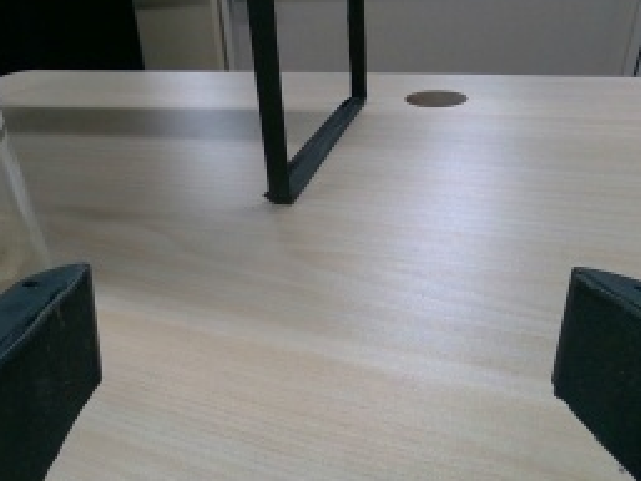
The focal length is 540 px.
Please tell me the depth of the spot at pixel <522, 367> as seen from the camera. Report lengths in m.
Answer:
It's about 0.225 metres away.
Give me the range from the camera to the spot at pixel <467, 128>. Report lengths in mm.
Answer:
Looks like 476 millimetres.
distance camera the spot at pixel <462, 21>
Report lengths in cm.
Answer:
About 140.7 centimetres from the camera.
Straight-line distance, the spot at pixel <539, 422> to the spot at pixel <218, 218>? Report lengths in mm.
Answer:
About 217 millimetres apart.
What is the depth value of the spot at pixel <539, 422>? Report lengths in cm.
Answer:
Looks like 20.1 centimetres.
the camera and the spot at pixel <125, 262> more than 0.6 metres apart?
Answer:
No
